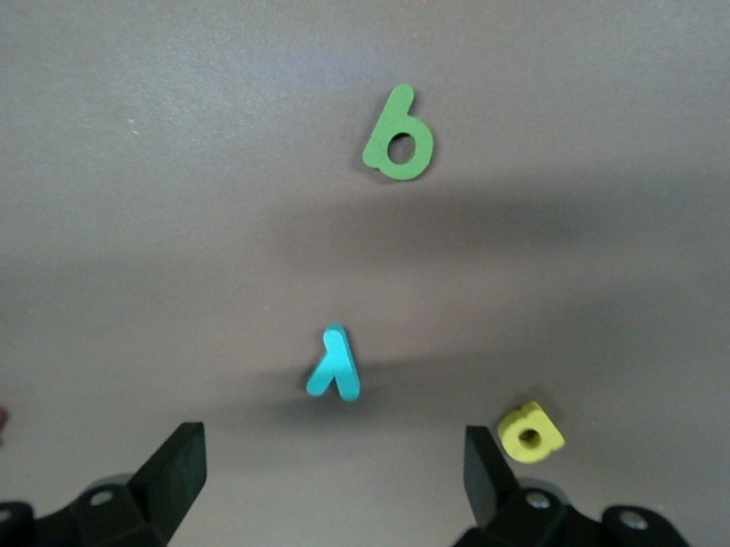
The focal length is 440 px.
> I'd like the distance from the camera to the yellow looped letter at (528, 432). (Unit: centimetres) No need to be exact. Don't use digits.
Twenty-one centimetres
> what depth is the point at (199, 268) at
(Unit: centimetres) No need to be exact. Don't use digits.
Nineteen centimetres
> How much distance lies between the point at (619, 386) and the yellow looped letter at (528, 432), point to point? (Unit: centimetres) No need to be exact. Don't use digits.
Five centimetres
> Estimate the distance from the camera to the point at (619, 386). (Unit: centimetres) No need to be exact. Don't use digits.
Twenty centimetres
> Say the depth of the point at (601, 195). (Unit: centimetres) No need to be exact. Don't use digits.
Eighteen centimetres
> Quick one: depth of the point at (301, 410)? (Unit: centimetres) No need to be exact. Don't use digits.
Twenty-one centimetres
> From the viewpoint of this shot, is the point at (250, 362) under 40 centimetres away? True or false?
True
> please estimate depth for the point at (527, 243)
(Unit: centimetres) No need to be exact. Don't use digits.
Eighteen centimetres
